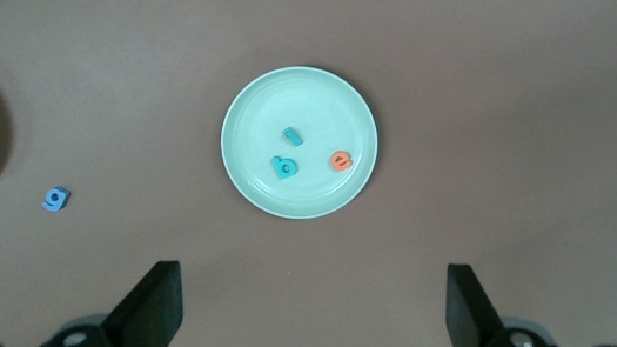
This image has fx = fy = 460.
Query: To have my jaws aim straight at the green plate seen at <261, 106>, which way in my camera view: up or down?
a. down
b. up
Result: b.
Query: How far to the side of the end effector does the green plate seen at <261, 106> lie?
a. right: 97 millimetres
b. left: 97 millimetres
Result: b.
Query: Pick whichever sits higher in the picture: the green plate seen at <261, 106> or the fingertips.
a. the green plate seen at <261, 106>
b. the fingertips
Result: a.
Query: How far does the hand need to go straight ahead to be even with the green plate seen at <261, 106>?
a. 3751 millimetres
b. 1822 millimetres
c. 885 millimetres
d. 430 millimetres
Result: d.
